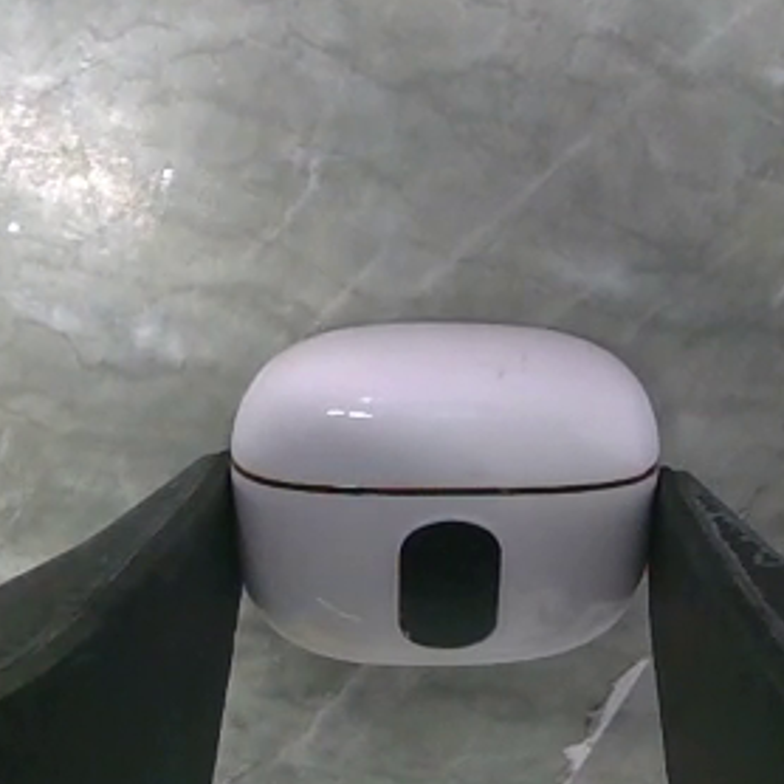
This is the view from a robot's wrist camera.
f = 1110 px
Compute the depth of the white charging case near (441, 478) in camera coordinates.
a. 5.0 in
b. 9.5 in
a

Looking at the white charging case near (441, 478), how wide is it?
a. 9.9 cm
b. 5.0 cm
b

